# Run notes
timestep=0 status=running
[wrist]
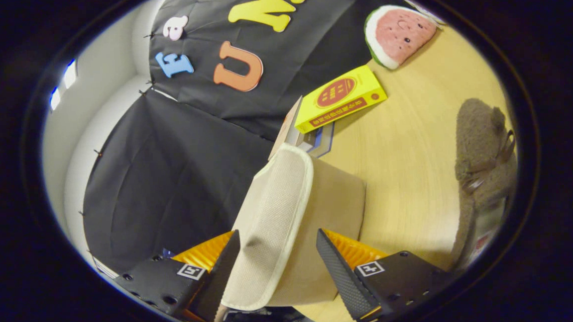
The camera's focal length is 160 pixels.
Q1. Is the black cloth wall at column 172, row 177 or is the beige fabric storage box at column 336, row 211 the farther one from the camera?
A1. the black cloth wall

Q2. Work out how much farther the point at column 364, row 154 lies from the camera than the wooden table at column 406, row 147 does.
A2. 9.9 centimeters

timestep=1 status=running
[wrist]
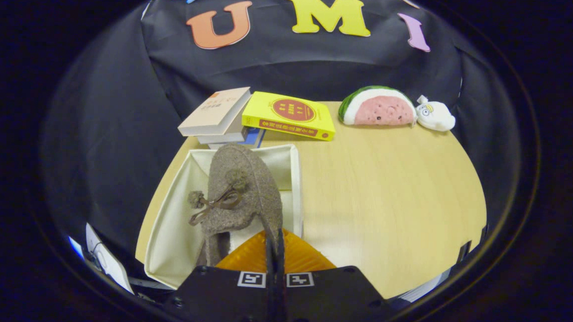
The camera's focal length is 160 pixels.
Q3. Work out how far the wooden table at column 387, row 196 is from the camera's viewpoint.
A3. 30.9 centimeters

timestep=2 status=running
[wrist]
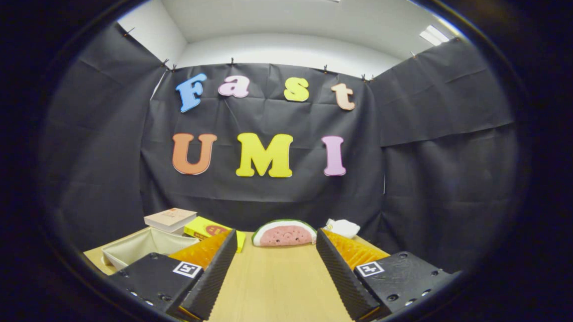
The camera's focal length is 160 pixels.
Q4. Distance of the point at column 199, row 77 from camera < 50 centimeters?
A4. no

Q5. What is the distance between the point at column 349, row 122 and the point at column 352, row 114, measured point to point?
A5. 10.4 centimeters

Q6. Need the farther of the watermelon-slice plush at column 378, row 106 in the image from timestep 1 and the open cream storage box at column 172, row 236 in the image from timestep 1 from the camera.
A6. the watermelon-slice plush

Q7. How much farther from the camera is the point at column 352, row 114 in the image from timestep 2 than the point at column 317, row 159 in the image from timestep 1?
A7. 74.0 centimeters

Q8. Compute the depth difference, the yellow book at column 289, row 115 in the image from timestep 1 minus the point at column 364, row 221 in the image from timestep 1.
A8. 17.0 centimeters

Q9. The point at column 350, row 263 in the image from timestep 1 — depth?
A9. 21.7 centimeters

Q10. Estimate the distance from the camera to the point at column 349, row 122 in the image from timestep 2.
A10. 113.6 centimeters

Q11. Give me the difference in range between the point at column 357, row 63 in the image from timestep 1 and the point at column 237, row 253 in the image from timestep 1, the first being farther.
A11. 46.9 centimeters

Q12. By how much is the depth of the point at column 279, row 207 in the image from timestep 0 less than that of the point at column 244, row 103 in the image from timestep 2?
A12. 91.9 centimeters

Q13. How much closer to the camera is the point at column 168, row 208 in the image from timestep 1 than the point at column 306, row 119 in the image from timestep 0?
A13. 25.5 centimeters

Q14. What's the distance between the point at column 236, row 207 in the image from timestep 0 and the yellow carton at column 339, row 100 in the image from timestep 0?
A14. 92.8 centimeters

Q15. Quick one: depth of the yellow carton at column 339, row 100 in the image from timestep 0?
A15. 37.0 centimeters

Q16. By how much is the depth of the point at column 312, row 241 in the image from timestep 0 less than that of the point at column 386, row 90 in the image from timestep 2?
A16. 87.2 centimeters

